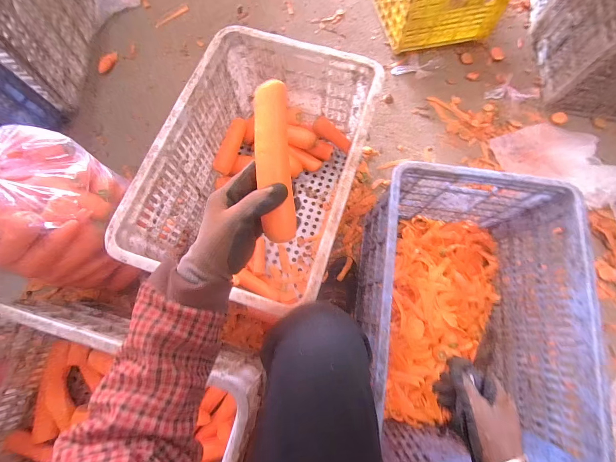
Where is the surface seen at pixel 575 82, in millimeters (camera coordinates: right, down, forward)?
(719, -399, 770)

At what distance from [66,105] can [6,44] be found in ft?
0.570

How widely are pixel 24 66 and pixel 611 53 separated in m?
1.367

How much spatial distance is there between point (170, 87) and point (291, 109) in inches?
16.48

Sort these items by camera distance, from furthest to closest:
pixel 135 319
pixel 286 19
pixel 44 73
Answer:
1. pixel 286 19
2. pixel 44 73
3. pixel 135 319

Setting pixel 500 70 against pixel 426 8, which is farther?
pixel 500 70

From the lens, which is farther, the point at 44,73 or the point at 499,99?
the point at 499,99

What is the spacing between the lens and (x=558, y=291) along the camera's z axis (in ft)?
1.705

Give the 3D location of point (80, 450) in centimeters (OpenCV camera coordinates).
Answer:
(-18.2, 17.5, 22.9)

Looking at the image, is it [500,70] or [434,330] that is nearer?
[434,330]

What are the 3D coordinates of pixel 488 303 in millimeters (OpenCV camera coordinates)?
(424, 171, 674)

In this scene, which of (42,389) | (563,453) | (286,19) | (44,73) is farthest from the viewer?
(286,19)

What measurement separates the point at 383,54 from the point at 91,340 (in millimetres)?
1033

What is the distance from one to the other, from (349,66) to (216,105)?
11.80 inches

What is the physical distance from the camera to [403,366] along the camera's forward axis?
2.058 feet

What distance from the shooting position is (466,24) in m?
0.840

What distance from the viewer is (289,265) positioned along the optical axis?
0.715 meters

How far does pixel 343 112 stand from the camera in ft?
2.347

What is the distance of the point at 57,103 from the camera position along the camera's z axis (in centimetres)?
74.8

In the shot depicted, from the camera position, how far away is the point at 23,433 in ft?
1.932

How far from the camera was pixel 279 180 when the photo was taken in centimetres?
32.3

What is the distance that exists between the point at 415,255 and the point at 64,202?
0.700 metres

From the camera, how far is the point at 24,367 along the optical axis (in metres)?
0.587
